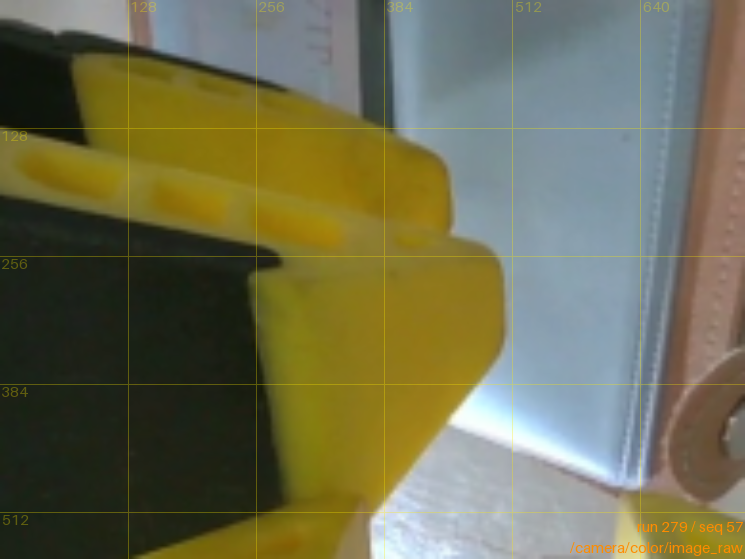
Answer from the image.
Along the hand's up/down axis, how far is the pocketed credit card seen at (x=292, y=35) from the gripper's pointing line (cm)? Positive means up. 2.2
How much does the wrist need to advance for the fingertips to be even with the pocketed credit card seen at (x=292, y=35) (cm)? 11.4
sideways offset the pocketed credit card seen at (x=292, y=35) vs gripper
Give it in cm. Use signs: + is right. -4.2
